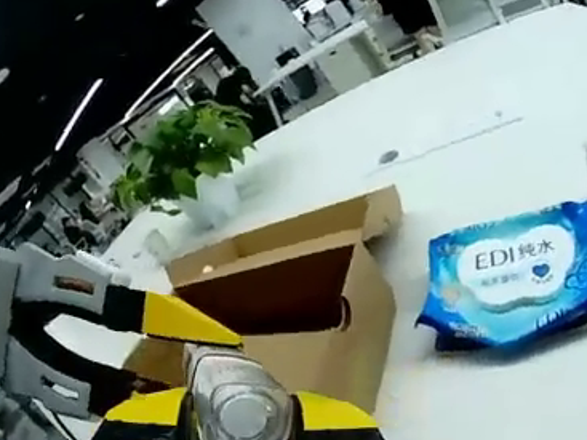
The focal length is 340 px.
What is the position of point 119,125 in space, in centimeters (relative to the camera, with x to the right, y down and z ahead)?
(-313.6, -179.0, 545.6)

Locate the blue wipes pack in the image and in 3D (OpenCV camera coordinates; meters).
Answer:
(519,272), at (0.183, 0.039, 0.226)

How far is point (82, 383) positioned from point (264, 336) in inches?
11.23

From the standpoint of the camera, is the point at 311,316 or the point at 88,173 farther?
the point at 88,173

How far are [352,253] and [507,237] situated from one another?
144mm

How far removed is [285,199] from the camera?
0.707 metres

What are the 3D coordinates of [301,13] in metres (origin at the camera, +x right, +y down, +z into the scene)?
(0.294, -3.841, 5.491)

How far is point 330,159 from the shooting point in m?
0.722

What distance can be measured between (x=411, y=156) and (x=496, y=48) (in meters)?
0.460

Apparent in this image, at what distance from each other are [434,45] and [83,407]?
240.0 cm

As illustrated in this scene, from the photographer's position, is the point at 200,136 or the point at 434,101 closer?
the point at 434,101

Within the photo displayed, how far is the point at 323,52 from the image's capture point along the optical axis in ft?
9.623

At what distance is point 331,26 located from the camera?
4925 millimetres

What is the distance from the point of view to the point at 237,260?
0.565 meters

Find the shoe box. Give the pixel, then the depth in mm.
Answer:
[311,304], 355 mm

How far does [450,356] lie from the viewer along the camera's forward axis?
0.245 metres

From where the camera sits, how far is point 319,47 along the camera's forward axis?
3.473 m

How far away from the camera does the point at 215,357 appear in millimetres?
125
